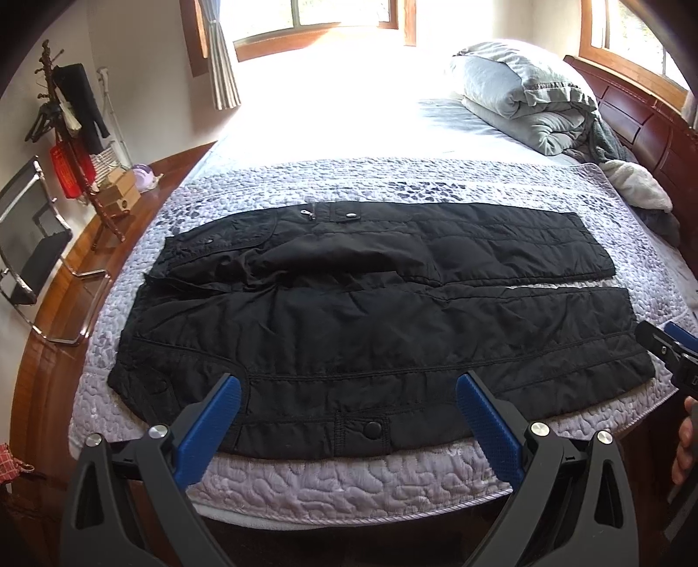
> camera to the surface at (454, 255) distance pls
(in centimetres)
Estimated at 39.6 centimeters.
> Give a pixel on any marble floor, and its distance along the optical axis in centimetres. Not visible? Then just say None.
None
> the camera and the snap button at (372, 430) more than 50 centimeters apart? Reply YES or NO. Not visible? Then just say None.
NO
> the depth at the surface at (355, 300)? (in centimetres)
It's 33.9 centimeters away.
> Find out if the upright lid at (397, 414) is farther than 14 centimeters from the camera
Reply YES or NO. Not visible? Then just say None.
None
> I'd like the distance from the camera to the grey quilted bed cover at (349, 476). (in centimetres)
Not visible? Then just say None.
Roughly 23.4 centimeters from the viewpoint.
